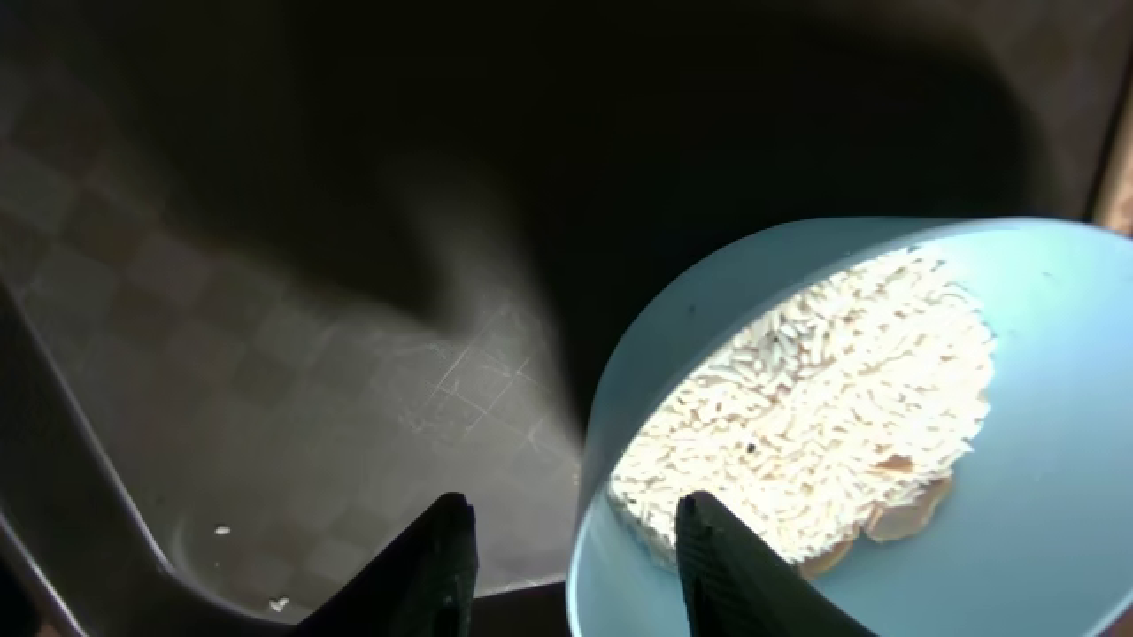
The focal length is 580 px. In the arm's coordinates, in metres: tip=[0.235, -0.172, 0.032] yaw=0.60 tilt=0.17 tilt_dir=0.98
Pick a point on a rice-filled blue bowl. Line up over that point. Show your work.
Rice-filled blue bowl: pixel (1017, 565)
Spot straight below the gripper: (539, 399)
Offset right in the image ≈ 0.104 m
Offset up in the image ≈ -0.031 m
Image right, in the arm's axes = (cos(yaw), sin(yaw)) = (cos(0.60), sin(0.60)) = (0.825, 0.565)
Image up, in the arm's axes = (-sin(yaw), cos(yaw)) = (-0.565, 0.825)
Move = offset right · image right + offset up · image up = 0.104 · (0.825, 0.565) + (-0.031) · (-0.565, 0.825) = (0.103, 0.033) m
Target = tip + move = (0.235, -0.172) + (0.103, 0.033) = (0.338, -0.139) m
Length of the move = √(0.103² + 0.033²) = 0.108 m
Lined up before the move (within 0.02 m)? 0.108 ≥ 0.02, so no
